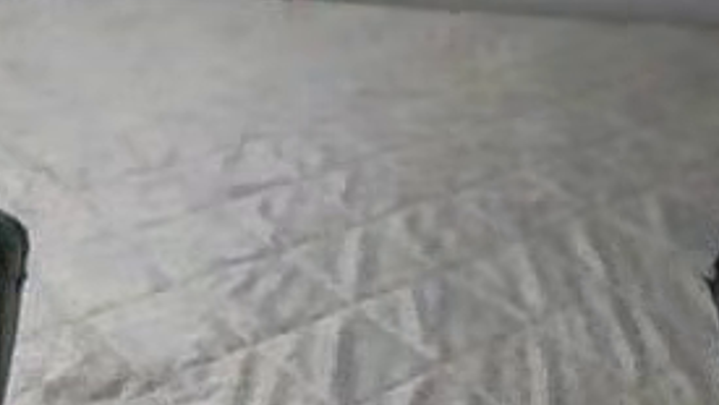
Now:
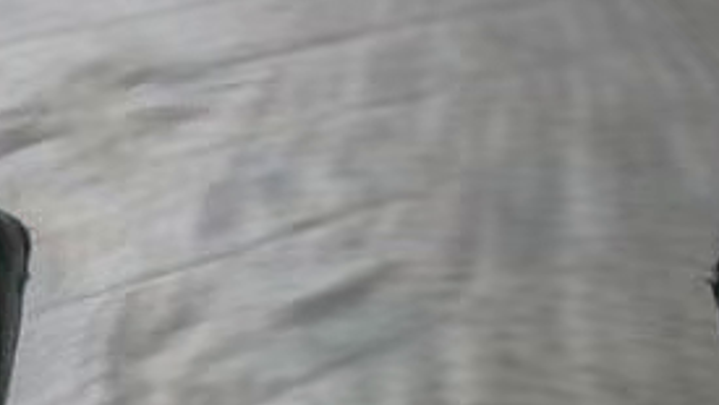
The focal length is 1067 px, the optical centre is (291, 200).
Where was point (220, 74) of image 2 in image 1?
[190, 379]
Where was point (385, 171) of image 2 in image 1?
out of view
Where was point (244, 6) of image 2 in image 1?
[211, 286]
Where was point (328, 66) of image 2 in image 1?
[292, 361]
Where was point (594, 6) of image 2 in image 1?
[544, 261]
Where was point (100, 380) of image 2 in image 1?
out of view
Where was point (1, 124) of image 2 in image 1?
out of view
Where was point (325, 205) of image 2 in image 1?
out of view
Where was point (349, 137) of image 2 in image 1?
out of view
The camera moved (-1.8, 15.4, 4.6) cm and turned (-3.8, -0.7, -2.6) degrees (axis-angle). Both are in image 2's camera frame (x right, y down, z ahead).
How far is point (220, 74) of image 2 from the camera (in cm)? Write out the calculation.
Same point in image 1: (190, 379)
Lens distortion: small
Without the rotation = (190, 379) rotated by (3.8, 0.7, 2.6) degrees = (198, 302)
Shift in y = 302 - 74 = 228 px
Pixels from centre = 302 - 200 = 102 px
Depth = (focal length * move down - pixels from centre * move ahead) / shift = (1067 * 15.4 - 102 * 4.6) / 228 = (16431.8 - 469.2) / 228 = 15962.6 / 228 = 70.0 cm
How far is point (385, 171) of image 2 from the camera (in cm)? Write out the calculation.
Same point in image 1: out of view, so can't triangulate
Depth by eye ~ 60.6 cm
